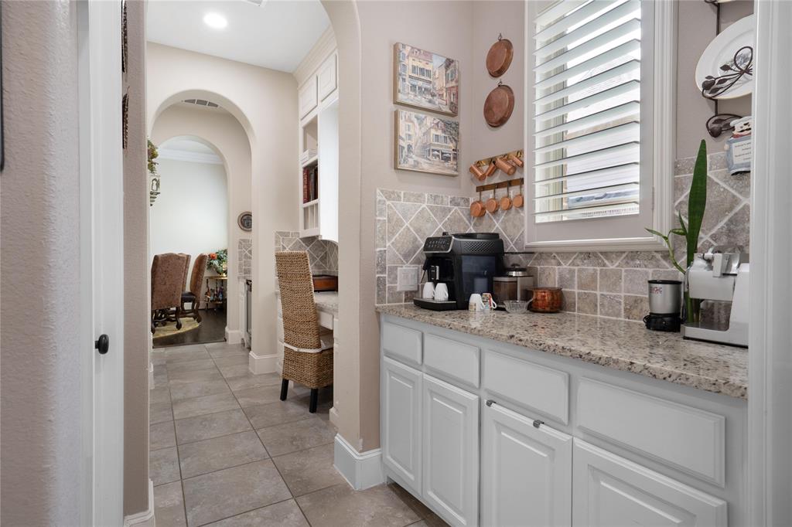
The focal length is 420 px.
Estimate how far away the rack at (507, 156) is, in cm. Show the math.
Edges: (472, 163), (523, 163)
True size ≈ 27.3 cm
Apparent size = 523 - 472 = 51 px
Distance = focal length × true size / apparent size = 420 × 27.3 / 51 = 224.8 cm
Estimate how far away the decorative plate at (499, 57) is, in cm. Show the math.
Edges: (507, 39), (491, 76)
True size ≈ 21.8 cm
Apparent size = √((507 - 491)² + (76 - 39)²) = 40 px
Distance = focal length × true size / apparent size = 420 × 21.8 / 40 = 228.9 cm
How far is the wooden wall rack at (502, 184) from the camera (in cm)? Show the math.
Edges: (475, 189), (524, 180)
True size ≈ 26.3 cm
Apparent size = √((524 - 475)² + (189 - 180)²) = 50 px
Distance = focal length × true size / apparent size = 420 × 26.3 / 50 = 220.9 cm
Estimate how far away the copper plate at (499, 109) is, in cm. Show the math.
Edges: (504, 84), (493, 128)
True size ≈ 23.9 cm
Apparent size = √((504 - 493)² + (128 - 84)²) = 45 px
Distance = focal length × true size / apparent size = 420 × 23.9 / 45 = 223.1 cm
